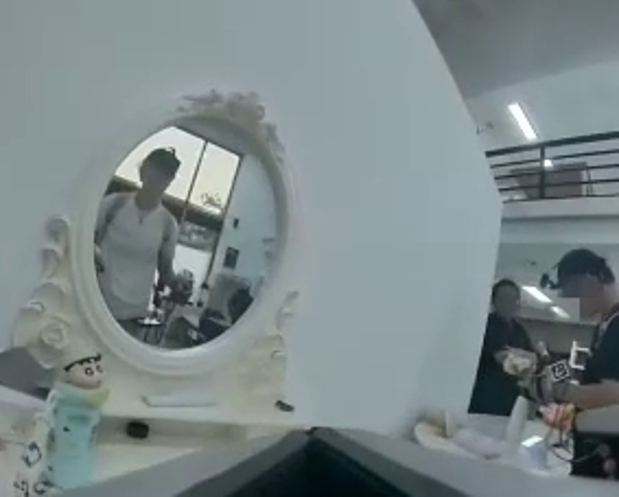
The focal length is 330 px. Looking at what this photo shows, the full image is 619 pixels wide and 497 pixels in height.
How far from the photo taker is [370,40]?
114.0 centimetres

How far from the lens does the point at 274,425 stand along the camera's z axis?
0.74m

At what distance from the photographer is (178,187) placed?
0.75m

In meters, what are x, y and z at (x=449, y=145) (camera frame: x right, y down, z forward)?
(0.650, -0.485, 1.473)

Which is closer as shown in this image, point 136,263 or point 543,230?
point 136,263

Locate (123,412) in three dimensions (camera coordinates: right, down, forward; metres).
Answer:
(-0.368, 0.321, 0.556)

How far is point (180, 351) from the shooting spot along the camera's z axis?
71.8 centimetres

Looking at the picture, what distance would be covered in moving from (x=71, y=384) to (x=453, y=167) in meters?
1.61

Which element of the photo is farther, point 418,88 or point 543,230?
point 543,230

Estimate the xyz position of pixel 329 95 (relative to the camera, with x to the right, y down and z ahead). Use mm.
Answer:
(63, -479, 999)

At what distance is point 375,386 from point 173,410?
0.73 metres

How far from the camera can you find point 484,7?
12.377 ft

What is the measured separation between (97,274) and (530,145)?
175.57 inches

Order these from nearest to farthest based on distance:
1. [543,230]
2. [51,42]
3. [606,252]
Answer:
[51,42] < [606,252] < [543,230]

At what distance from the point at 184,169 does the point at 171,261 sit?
22.1cm

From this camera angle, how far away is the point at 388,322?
1.16 metres

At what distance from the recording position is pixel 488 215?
1.76m

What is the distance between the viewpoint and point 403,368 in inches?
48.21

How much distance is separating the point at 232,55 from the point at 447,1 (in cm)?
481.6

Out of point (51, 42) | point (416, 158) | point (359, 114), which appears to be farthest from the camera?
point (416, 158)

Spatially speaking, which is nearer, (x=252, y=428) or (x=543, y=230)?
(x=252, y=428)

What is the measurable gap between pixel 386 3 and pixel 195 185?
1.15 metres

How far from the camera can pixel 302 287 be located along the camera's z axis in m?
0.92
